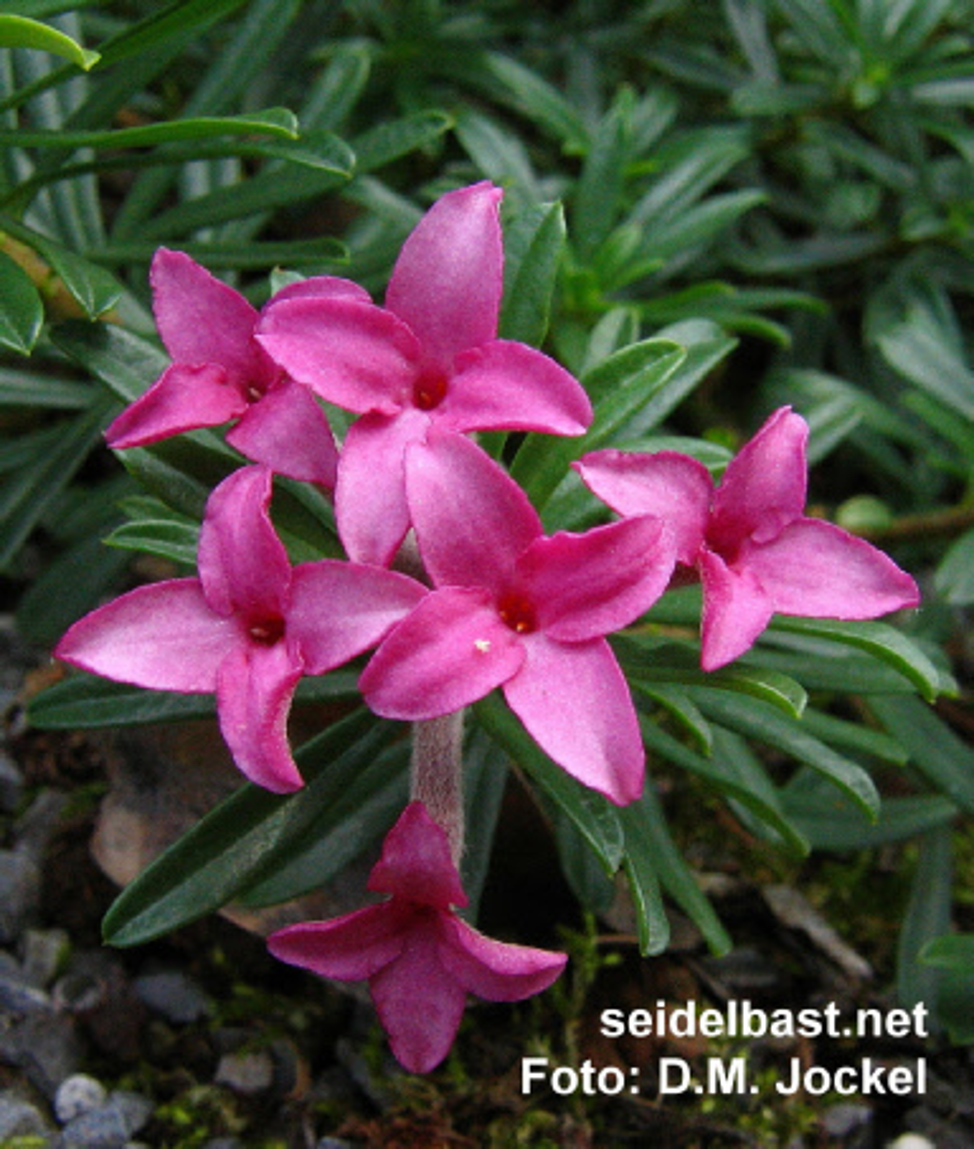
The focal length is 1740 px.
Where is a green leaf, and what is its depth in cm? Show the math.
Position in the image: (150, 703)
Endpoints: (29, 711), (353, 688)
Span in pixels = sqrt((353 - 29)^2 + (711 - 688)^2) = 325 px
Physical span: about 2.2 cm
Distance = focal length * physical span / span in pixels = 1740 * 2.2 / 325 = 11.8 cm
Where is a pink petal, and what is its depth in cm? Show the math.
Position in the image: (452, 275)
Endpoints: (432, 366), (473, 186)
Span in pixels = sqrt((473 - 432)^2 + (366 - 186)^2) = 185 px
Physical span: about 1.1 cm
Distance = focal length * physical span / span in pixels = 1740 * 1.1 / 185 = 10.3 cm
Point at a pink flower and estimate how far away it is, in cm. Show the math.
Position in the image: (422, 366)
Endpoints: (346, 549), (498, 188)
Span in pixels = sqrt((498 - 346)^2 + (549 - 188)^2) = 392 px
Physical span: about 2.3 cm
Distance = focal length * physical span / span in pixels = 1740 * 2.3 / 392 = 10.2 cm
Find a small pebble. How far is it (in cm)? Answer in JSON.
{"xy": [173, 998], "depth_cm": 13.5}
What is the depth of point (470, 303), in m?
0.103
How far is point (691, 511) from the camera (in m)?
0.100
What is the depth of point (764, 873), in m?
0.150
